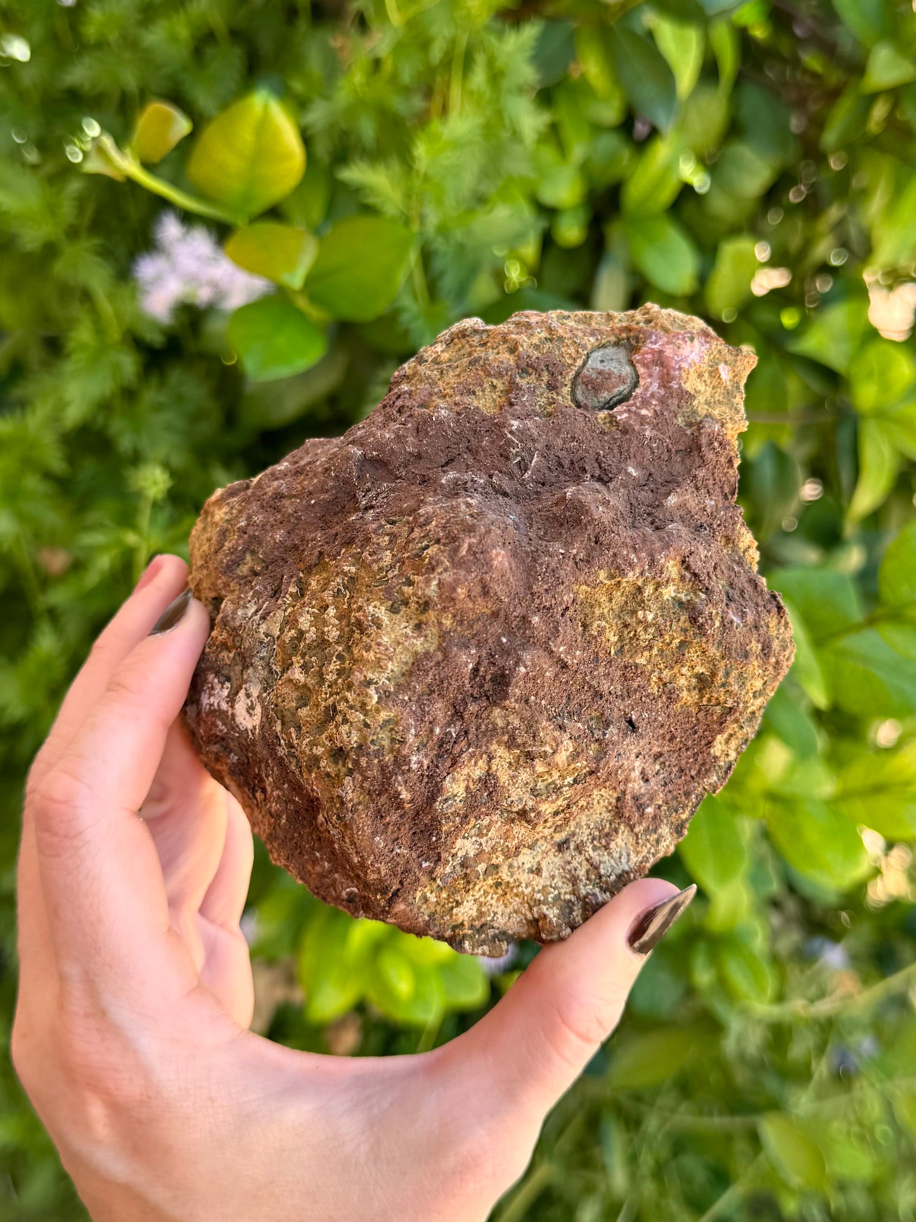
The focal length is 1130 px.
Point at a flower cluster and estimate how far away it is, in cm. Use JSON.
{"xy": [191, 271], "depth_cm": 34.7}
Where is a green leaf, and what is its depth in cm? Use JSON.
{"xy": [248, 155], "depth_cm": 30.9}
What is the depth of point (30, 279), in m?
0.369
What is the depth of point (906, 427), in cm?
37.3
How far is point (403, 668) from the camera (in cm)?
22.4
